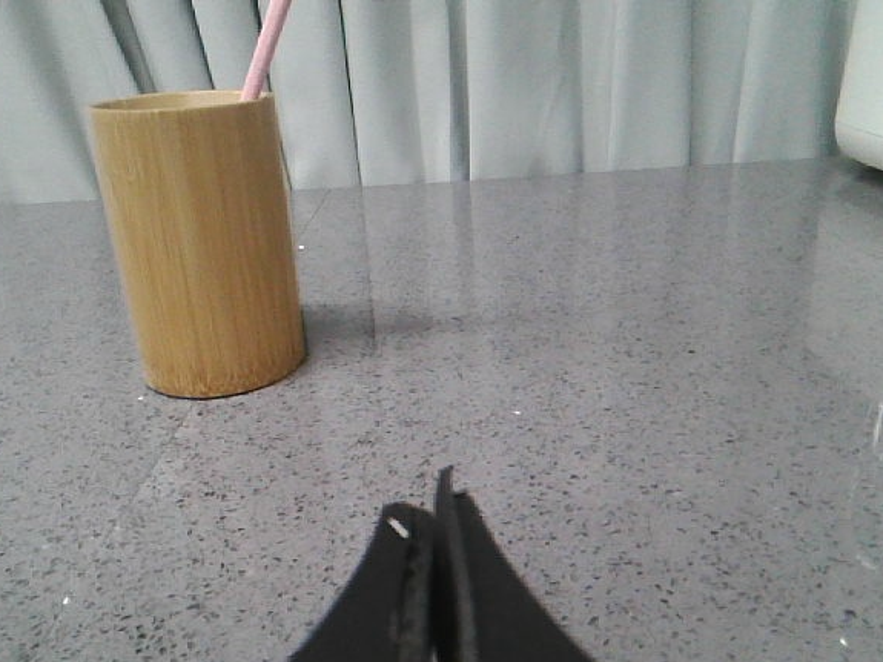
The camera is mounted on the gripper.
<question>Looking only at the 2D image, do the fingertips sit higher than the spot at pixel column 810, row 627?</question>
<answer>yes</answer>
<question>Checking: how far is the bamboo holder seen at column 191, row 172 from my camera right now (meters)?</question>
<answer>0.311 m</answer>
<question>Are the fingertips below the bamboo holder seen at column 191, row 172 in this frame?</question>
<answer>yes</answer>
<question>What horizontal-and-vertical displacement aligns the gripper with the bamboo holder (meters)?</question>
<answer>left: 0.097 m and up: 0.030 m</answer>
